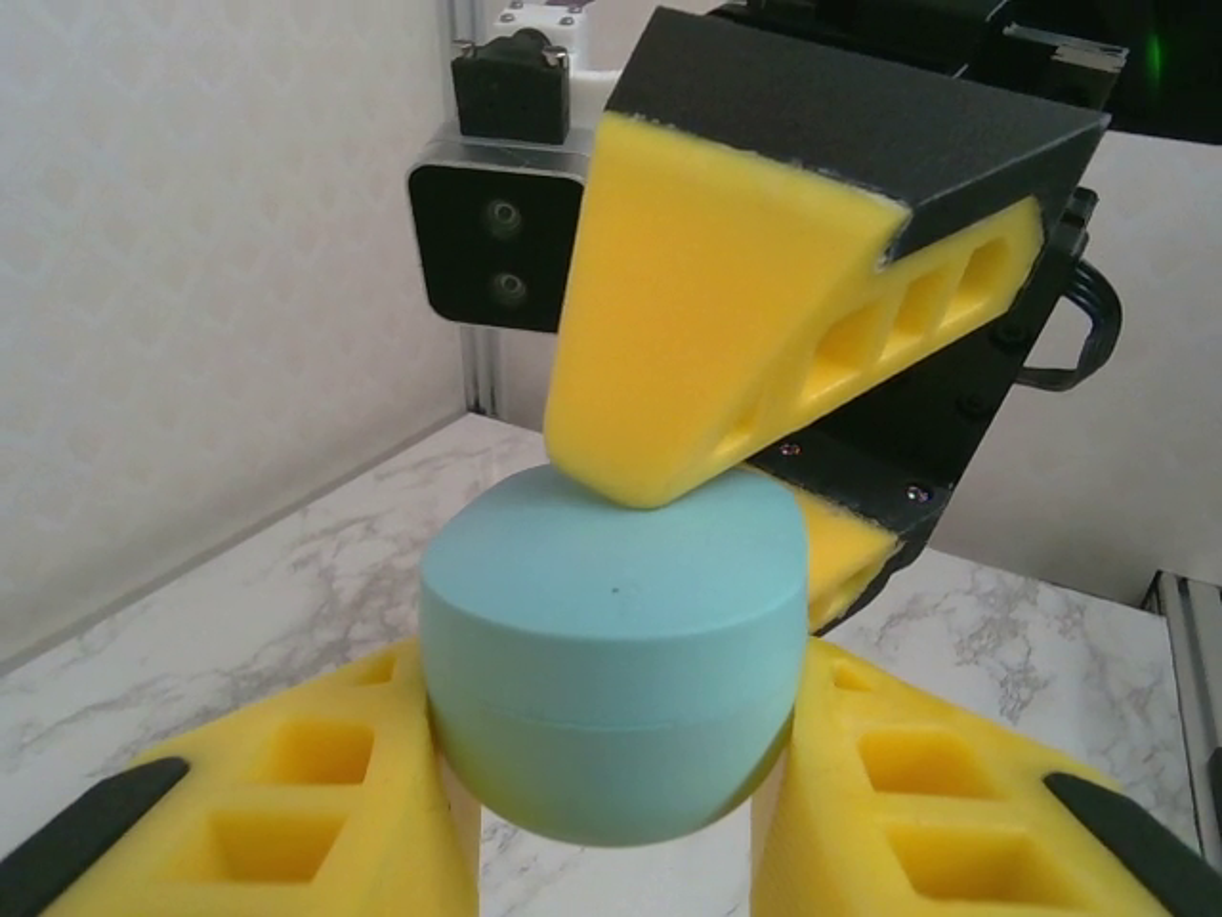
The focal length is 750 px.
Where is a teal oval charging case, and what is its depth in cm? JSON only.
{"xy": [611, 660], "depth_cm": 6.3}
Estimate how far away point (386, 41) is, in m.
0.693
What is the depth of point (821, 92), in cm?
8.3
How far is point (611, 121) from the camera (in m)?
0.079
